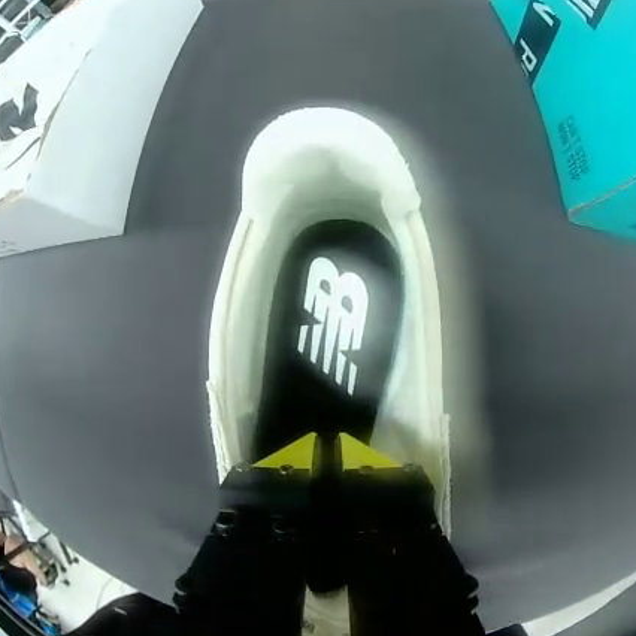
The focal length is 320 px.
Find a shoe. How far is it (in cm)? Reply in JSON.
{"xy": [327, 323], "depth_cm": 14.1}
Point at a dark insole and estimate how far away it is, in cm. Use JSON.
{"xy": [339, 287], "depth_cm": 13.8}
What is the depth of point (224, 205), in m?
0.188
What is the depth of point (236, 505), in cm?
7.1
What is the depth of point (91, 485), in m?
0.198
